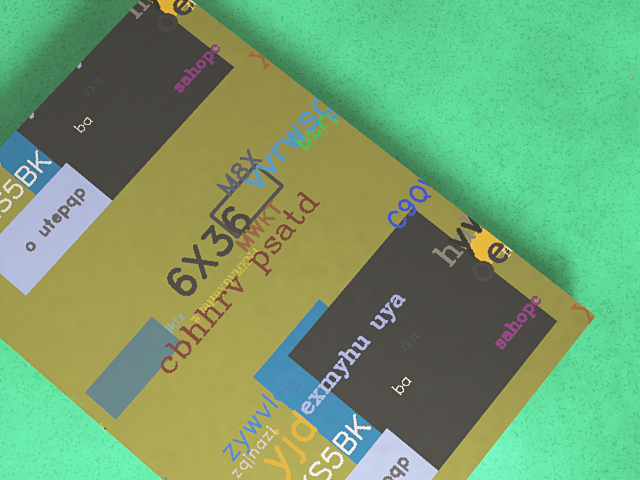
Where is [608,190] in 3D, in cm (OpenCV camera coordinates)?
(12.1, -2.1, 50.1)

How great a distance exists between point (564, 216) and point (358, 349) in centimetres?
10.6

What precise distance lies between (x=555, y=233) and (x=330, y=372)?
113 millimetres

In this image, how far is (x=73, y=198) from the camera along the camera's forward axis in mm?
482

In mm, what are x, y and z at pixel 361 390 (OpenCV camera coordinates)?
(16, 58, 462)

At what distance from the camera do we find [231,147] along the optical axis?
487 millimetres

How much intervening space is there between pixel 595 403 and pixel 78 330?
0.207m

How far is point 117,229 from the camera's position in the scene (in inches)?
18.85

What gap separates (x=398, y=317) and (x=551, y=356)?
0.201ft

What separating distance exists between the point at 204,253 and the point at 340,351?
67 mm

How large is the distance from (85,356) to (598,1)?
10.47 inches

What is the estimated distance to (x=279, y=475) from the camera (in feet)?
1.490

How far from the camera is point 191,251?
0.476m

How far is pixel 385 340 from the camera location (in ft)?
1.533

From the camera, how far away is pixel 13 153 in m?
0.487

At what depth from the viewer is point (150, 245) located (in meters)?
0.477

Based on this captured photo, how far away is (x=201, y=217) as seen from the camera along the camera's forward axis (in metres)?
0.480

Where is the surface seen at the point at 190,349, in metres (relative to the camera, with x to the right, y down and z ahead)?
(-0.050, 0.043, 0.466)
